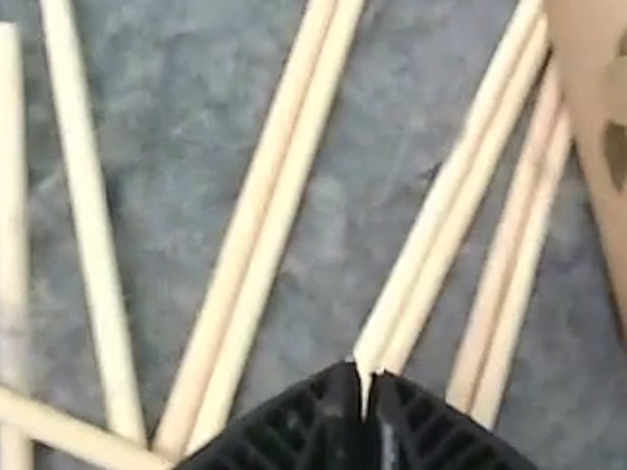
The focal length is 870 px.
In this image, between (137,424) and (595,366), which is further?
(595,366)

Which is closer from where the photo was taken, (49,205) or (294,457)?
(294,457)

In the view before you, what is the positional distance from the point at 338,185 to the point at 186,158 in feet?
0.104

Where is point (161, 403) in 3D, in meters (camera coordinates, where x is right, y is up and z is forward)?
(-0.029, -0.032, 0.171)

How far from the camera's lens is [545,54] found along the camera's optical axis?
0.207m

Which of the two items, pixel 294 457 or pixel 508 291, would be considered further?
pixel 508 291

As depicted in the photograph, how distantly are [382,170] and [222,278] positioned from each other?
1.68 inches

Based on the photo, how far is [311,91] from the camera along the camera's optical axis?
18.8 cm

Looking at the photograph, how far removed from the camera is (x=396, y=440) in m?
0.115

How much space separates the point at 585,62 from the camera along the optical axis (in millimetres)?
175

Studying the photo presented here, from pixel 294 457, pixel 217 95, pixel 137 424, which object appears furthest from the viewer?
pixel 217 95

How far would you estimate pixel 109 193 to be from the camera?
0.575ft

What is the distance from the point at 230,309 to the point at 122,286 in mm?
21

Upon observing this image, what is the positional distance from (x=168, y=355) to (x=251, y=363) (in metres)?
0.016

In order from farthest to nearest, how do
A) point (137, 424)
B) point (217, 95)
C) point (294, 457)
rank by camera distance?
point (217, 95) > point (137, 424) > point (294, 457)

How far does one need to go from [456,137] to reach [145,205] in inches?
2.75

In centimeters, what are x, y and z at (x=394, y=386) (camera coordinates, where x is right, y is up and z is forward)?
(1.2, -2.2, 12.8)

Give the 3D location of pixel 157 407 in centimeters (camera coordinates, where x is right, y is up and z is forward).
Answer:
(-2.9, -3.3, 17.0)

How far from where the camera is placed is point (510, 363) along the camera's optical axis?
0.628 feet

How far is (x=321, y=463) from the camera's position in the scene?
0.116 m

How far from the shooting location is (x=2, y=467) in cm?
15.9

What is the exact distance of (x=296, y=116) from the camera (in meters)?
0.187

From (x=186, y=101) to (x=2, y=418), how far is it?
0.227ft
